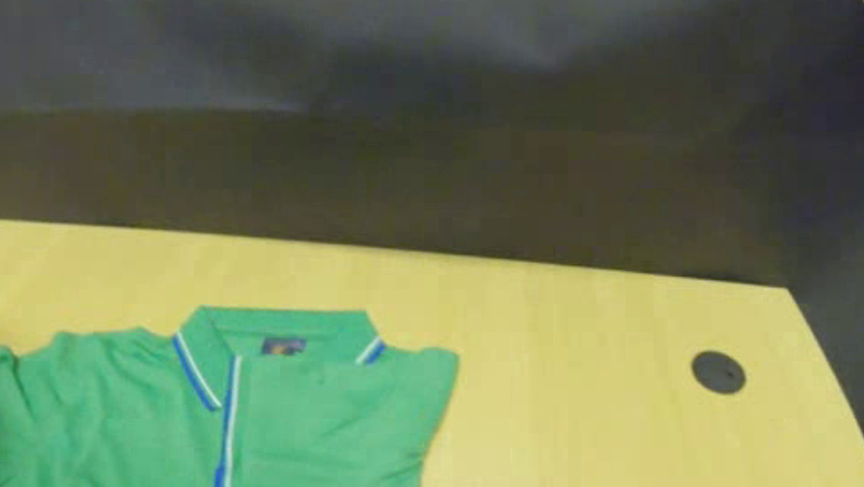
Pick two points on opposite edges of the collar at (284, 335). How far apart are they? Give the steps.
Physical size ≈ 16.0 cm
Edges: (181, 367), (360, 312)
Size in the image = √((360 - 181)² + (367 - 312)²) = 187 px
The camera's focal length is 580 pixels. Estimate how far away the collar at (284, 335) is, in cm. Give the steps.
Depth = focal length · physical size / size in the image = 580 · 16.0 / 187 = 49.6 cm
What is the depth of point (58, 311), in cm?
49.6
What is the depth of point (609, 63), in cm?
37.4
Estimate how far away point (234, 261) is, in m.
0.57
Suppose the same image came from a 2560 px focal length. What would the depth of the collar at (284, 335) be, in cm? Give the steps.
Depth = focal length · physical size / size in the image = 2560 · 16.0 / 187 = 219.0 cm
